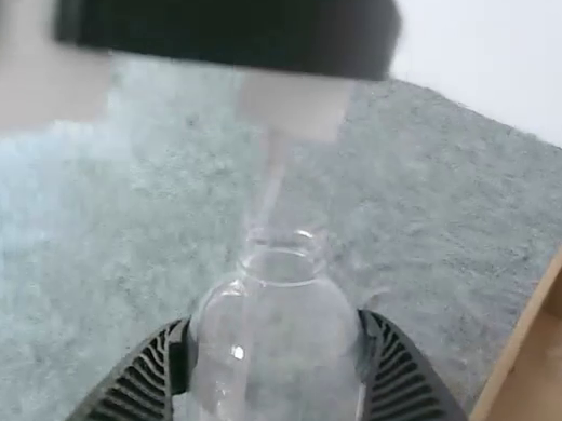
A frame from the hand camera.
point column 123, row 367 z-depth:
10 cm
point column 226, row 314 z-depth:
12 cm
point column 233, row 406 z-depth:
12 cm
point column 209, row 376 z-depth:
12 cm
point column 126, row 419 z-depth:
9 cm
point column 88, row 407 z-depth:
9 cm
